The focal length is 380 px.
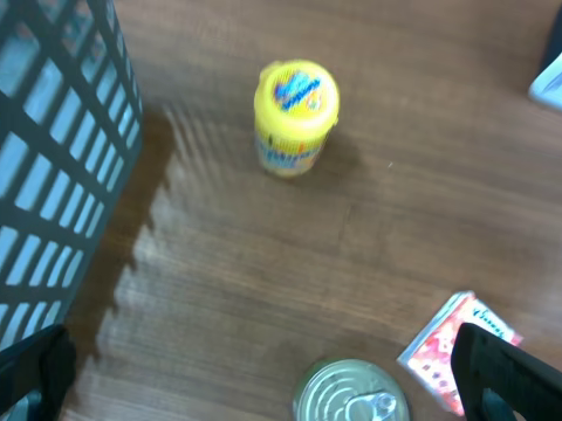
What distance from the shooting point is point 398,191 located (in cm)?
33.5

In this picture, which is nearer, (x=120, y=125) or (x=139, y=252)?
(x=120, y=125)

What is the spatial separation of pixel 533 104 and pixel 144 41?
1.228ft

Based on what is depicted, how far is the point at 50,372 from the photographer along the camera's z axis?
0.08m

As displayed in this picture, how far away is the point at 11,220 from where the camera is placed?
163 millimetres

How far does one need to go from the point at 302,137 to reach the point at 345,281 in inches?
5.03

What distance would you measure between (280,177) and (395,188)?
0.10 meters

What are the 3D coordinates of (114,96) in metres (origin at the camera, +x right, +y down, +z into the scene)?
(-0.102, -0.070, 0.227)

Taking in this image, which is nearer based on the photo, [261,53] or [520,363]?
[520,363]

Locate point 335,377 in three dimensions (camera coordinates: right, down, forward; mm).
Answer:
(37, 116, 264)

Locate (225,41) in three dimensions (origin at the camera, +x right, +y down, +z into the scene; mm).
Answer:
(-54, -163, 364)

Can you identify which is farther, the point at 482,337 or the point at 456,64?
the point at 456,64

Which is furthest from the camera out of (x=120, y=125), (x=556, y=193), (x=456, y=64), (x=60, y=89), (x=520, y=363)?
(x=456, y=64)

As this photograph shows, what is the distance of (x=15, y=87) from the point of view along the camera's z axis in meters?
0.14

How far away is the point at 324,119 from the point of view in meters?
0.25

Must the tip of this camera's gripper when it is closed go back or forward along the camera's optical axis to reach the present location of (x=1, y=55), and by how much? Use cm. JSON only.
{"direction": "forward", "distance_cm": 3.4}

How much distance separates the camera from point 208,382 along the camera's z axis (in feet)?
0.94

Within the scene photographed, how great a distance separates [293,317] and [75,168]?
19.1cm

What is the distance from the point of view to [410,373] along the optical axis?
0.30 m

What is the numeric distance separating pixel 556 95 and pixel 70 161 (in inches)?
15.83

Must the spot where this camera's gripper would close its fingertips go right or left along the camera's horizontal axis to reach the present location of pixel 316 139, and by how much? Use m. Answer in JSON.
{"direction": "right", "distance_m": 0.030}

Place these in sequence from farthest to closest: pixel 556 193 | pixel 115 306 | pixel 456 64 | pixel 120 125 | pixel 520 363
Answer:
pixel 456 64
pixel 556 193
pixel 115 306
pixel 120 125
pixel 520 363

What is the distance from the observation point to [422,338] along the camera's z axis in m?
0.29

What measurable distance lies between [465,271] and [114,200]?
295mm

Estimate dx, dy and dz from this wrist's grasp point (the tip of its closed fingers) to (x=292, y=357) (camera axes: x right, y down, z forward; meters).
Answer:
(0.014, 0.080, 0.199)

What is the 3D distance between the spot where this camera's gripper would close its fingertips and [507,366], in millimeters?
53

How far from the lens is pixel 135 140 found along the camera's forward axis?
293mm
